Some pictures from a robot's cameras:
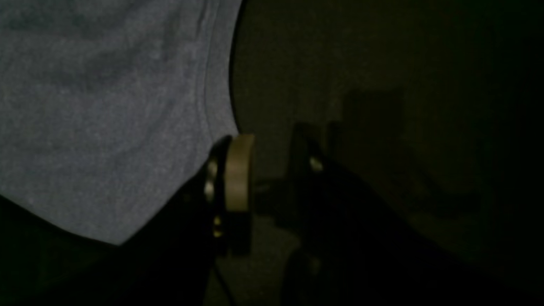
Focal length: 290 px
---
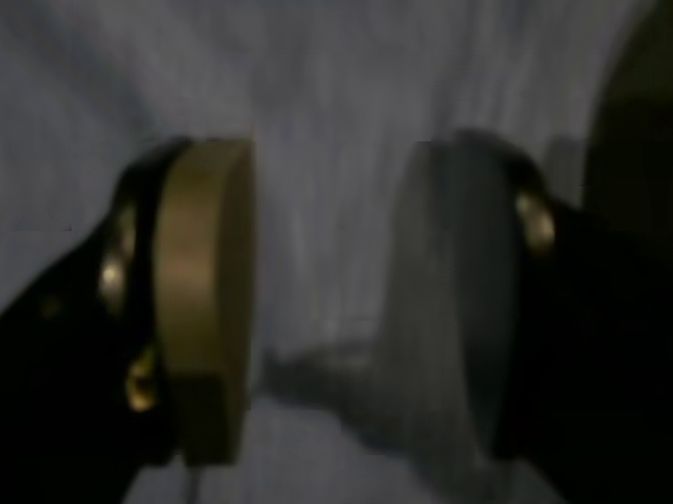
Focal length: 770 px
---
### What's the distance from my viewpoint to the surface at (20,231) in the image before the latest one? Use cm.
Approx. 24.5 cm

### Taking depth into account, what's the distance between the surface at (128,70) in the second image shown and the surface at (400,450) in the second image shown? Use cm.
Approx. 14.3 cm

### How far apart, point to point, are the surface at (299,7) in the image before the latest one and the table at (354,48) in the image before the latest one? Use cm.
Approx. 5.9 cm

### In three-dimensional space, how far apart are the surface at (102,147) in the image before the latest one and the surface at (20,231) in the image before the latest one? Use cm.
Approx. 10.4 cm

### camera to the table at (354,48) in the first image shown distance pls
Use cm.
Approx. 24.2 cm

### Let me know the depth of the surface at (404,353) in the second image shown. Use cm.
Approx. 21.9 cm

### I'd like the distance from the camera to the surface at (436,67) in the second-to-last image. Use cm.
Approx. 23.7 cm

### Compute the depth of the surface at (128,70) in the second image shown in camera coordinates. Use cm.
Approx. 24.2 cm

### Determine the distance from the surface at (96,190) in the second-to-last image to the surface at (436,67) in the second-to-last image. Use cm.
Approx. 30.3 cm

